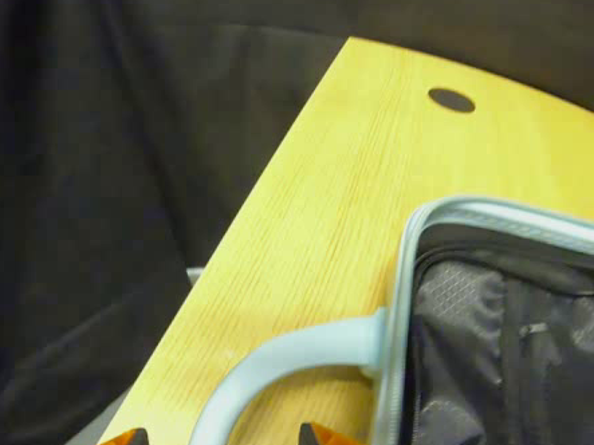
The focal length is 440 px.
Input: I'd like the distance from the camera to the point at (428, 122).
(a) 39cm (b) 11cm (c) 21cm (d) 6cm
Output: (a)
Input: Between the point at (161, 130) and the point at (577, 406), which is nearer the lens?
(a) the point at (577, 406) (b) the point at (161, 130)
Output: (a)
Input: How much distance separates the camera from the point at (31, 329)?
(a) 55cm (b) 26cm
Output: (a)
Input: I'd like the distance from the camera to the point at (331, 386).
(a) 84cm (b) 39cm (c) 18cm
Output: (c)
Input: From where this photo was taken, how far away is the point at (187, 48)?
(a) 109cm (b) 57cm
Output: (b)
Input: How far does the point at (468, 404) lie from the point of view of this shot?
(a) 3cm (b) 6cm (c) 16cm (d) 10cm
Output: (c)
